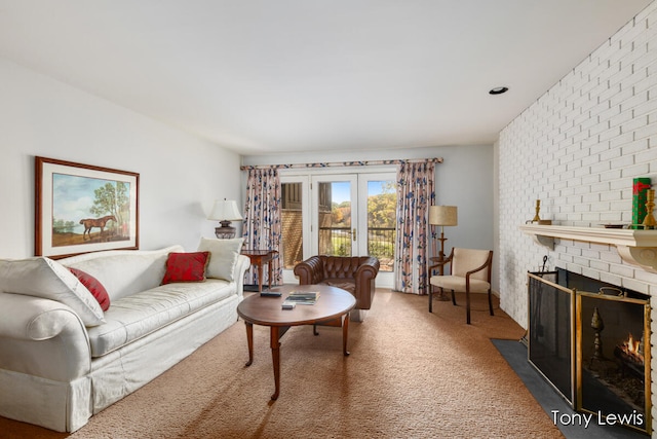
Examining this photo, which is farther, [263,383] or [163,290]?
[163,290]

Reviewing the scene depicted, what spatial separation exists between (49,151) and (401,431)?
11.3ft

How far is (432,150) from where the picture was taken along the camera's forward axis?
200 inches

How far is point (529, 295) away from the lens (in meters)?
2.62

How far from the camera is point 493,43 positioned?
82.6 inches

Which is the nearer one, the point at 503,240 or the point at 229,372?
the point at 229,372

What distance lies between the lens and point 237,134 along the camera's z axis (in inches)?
170

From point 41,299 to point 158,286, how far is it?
1445 millimetres

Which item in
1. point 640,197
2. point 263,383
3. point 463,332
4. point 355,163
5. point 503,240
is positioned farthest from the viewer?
point 355,163

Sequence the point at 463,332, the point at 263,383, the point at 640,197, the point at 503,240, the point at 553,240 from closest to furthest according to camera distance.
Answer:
the point at 640,197 < the point at 263,383 < the point at 553,240 < the point at 463,332 < the point at 503,240

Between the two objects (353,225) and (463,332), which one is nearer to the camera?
(463,332)

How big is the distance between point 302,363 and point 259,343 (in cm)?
61

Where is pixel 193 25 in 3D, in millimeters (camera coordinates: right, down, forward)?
(-830, -1192, 1897)

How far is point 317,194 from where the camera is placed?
18.1 feet

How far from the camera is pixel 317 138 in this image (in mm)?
4527

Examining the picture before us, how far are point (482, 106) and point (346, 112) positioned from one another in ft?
4.75

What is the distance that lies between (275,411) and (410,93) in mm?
2830

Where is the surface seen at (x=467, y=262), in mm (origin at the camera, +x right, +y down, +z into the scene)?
(1885, 584, 4184)

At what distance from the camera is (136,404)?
2.09m

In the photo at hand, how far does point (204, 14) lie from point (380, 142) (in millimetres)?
3329

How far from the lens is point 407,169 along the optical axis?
200 inches

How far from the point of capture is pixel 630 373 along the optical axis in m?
1.85

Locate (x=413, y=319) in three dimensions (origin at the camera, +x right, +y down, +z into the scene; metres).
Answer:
(1.03, 1.21, 3.75)
